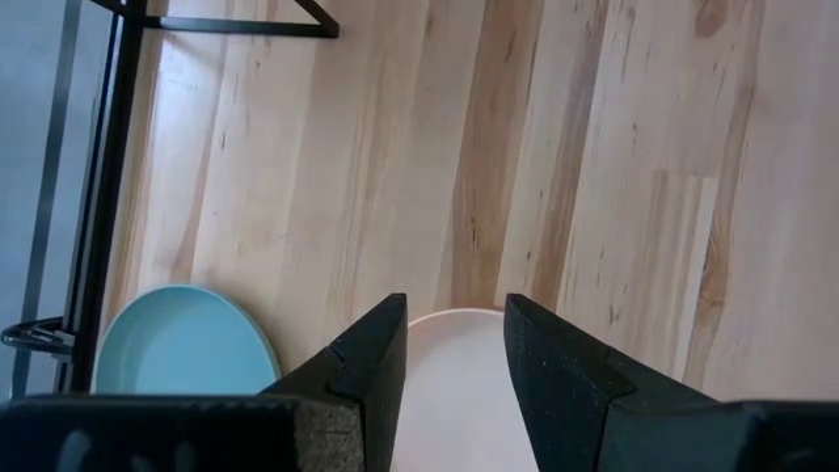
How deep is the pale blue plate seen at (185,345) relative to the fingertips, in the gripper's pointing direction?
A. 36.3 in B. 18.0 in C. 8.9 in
C
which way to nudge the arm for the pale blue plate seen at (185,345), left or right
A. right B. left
B
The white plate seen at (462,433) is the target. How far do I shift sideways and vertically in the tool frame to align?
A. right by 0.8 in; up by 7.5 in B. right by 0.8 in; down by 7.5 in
B
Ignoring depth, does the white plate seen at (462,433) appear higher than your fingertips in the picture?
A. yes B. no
B
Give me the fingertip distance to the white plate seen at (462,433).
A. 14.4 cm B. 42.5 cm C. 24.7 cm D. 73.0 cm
C
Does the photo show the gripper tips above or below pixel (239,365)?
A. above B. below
A
